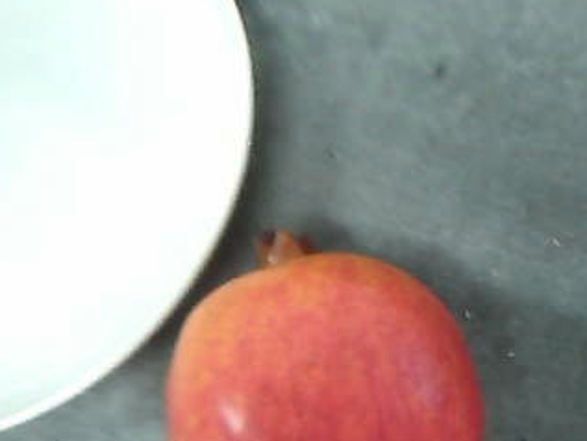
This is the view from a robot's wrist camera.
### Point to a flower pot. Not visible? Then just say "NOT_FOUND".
NOT_FOUND

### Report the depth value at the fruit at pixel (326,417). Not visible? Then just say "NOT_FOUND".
167 mm.

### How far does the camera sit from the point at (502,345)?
237 mm.

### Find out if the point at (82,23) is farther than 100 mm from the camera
Yes.

